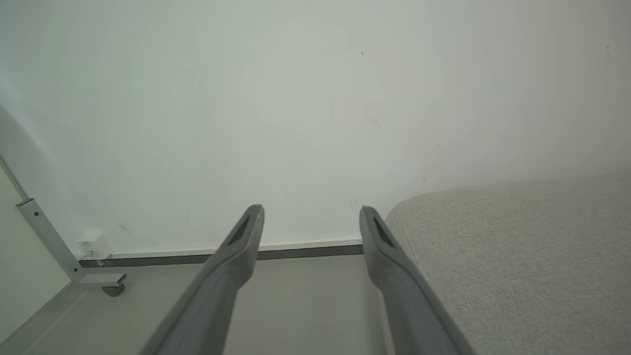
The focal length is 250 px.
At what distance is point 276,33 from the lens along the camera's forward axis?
0.574 meters

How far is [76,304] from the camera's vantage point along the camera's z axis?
0.769 metres

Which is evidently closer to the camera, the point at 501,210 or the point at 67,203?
the point at 501,210

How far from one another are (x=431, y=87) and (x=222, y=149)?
0.570 metres

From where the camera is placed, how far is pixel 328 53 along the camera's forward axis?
583mm

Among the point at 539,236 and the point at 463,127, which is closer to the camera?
the point at 539,236

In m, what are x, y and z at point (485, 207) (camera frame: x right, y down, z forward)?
(0.256, 0.044, 0.363)

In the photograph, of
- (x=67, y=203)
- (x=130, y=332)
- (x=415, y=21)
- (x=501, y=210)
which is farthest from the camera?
(x=67, y=203)

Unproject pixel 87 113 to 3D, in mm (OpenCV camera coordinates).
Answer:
(-660, -185, 687)

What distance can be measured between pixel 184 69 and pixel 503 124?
812 mm

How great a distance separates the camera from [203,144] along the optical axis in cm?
70.0

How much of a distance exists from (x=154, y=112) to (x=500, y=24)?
34.13 inches

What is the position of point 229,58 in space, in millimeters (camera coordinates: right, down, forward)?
(-211, -287, 603)

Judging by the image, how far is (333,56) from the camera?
584 mm

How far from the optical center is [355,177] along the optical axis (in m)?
0.705

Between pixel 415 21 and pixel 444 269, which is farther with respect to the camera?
pixel 415 21

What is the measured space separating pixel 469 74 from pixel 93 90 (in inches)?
38.11

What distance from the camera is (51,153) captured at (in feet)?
2.468

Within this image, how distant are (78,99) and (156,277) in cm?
62.0

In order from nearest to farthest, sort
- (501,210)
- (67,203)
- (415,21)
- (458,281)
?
1. (458,281)
2. (501,210)
3. (415,21)
4. (67,203)

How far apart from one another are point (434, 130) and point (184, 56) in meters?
0.651

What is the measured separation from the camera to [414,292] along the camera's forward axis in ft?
0.215

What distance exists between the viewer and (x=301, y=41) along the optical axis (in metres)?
0.578
